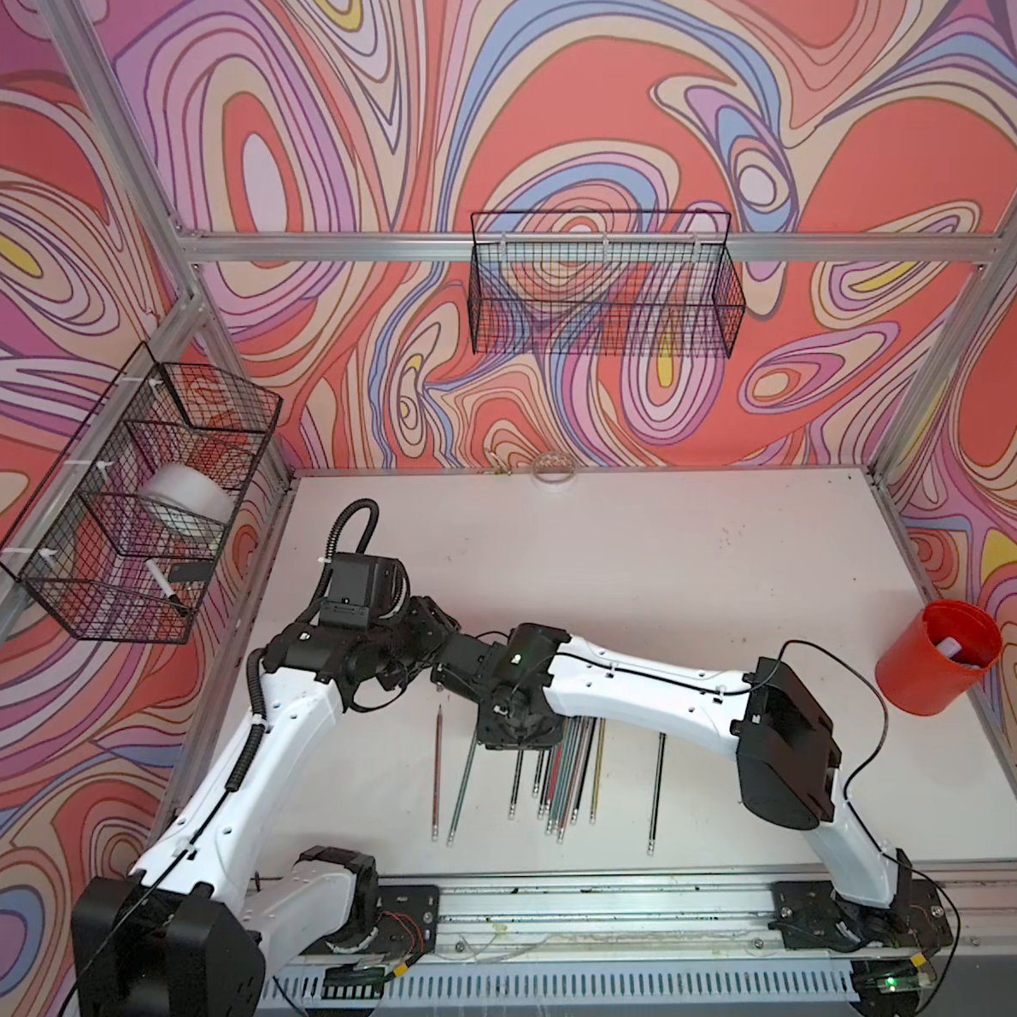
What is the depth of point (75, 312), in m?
0.73
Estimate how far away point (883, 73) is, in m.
0.77
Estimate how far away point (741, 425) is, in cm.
119.3
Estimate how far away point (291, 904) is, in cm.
54.2
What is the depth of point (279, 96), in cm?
78.5
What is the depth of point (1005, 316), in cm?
93.5
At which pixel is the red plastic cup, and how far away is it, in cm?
(927, 667), 82.3 cm
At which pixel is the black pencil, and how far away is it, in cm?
(660, 762), 87.1 cm
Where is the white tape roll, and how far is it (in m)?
(190, 488), 0.752 m
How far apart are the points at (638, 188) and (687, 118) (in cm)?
10.1
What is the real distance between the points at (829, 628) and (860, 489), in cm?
34.0
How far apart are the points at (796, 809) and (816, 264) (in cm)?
81.0
